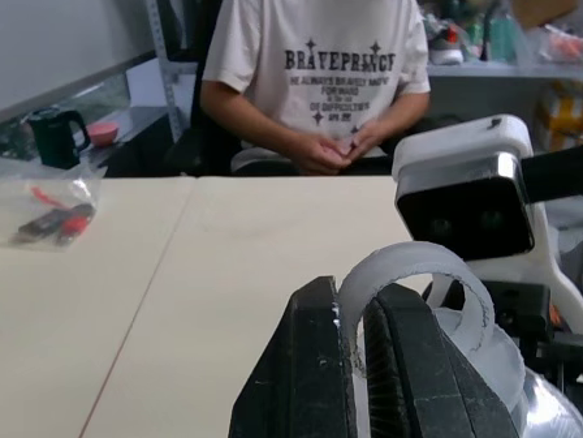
Camera distance of the person @ 320,58? -> around 1037 mm
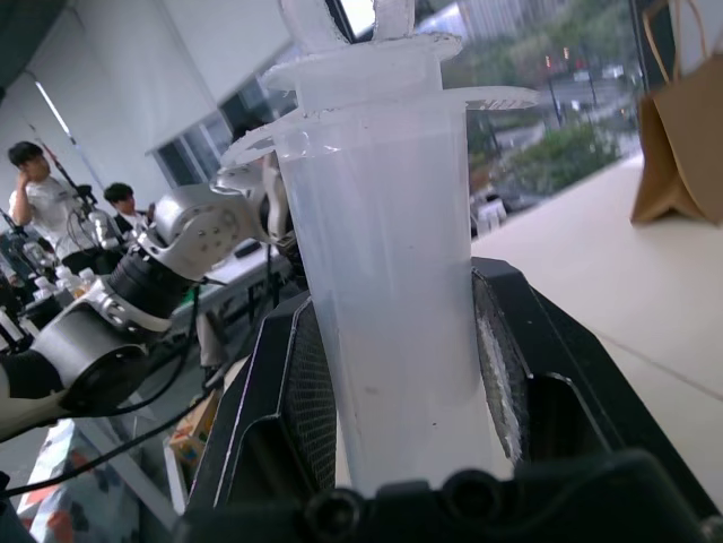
Camera distance of the syringe @ 383,284? -> around 79 mm
